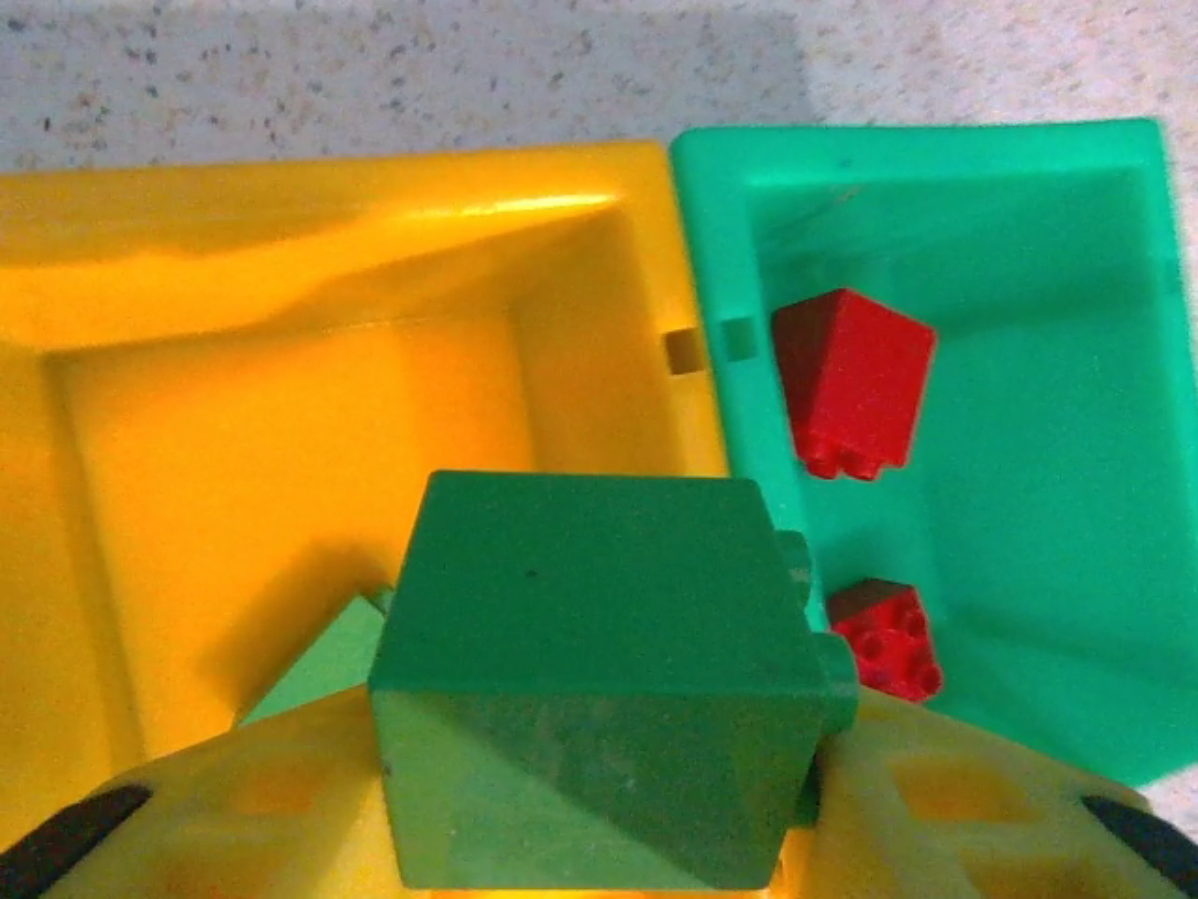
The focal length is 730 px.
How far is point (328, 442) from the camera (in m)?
0.169
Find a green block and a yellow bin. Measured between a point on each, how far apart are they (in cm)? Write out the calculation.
Green block: pixel (605, 688), depth ≈ 6.3 cm
Yellow bin: pixel (248, 351), depth ≈ 16.3 cm
Gap across the image ≈ 9.0 cm
Depth gap = 16.3 - 6.3 = 10.0 cm
Straight-line distance = √(gap across the image² + depth gap²) = √(9.0² + 10.0²) = 13.5 cm
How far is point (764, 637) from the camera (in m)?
0.068
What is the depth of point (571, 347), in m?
0.155
